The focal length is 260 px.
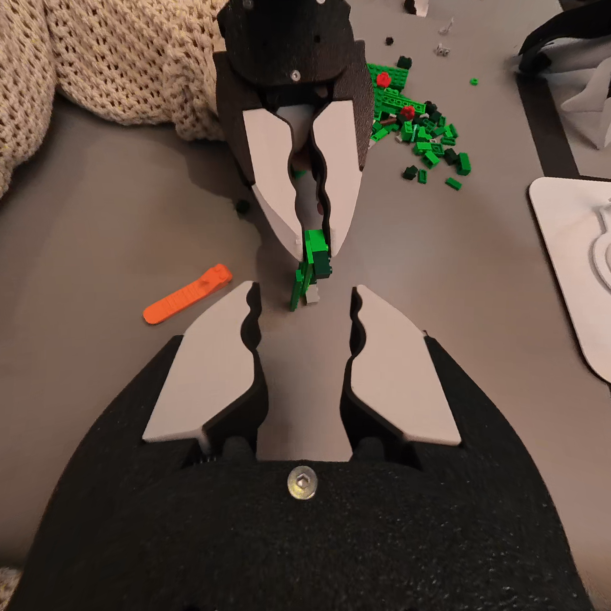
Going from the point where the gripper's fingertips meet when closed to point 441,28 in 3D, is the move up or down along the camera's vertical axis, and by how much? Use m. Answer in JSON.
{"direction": "up", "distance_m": 0.383}

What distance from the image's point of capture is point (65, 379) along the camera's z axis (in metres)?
0.184

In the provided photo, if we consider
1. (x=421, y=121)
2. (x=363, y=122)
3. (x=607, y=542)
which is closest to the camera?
(x=363, y=122)

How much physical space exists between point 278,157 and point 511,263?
0.247m

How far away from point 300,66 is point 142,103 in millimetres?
189

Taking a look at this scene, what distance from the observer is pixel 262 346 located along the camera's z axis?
20.6 cm

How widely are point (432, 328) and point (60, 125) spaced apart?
0.403 metres

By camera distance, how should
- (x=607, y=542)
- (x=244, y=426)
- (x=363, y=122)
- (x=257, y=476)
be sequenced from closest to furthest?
(x=257, y=476) < (x=244, y=426) < (x=363, y=122) < (x=607, y=542)

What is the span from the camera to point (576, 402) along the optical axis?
0.709 ft

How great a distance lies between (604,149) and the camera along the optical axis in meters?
0.322

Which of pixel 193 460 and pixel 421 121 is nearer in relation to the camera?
pixel 193 460

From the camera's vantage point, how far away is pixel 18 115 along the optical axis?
19.3 cm

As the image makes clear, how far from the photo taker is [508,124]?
320mm

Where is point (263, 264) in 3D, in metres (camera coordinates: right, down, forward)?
(-0.037, -0.036, 0.228)

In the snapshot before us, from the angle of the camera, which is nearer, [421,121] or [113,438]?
[113,438]

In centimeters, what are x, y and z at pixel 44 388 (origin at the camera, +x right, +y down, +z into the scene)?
(-18.4, 5.8, 18.0)

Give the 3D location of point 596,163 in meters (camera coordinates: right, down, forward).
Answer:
(0.354, -0.173, 0.312)

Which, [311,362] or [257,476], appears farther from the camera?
[311,362]

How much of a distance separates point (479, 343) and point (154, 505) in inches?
9.96

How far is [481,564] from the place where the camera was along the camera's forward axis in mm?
40

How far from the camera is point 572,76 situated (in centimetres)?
36.3

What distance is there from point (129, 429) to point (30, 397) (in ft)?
0.627

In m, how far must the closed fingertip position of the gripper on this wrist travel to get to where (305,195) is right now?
0.150

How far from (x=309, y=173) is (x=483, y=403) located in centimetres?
25.9

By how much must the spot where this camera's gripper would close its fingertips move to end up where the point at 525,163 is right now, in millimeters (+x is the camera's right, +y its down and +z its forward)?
(258, -157, 158)

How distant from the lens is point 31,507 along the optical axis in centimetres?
15.9

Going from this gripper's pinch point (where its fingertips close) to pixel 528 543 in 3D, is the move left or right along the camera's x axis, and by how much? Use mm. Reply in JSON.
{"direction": "right", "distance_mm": 40}
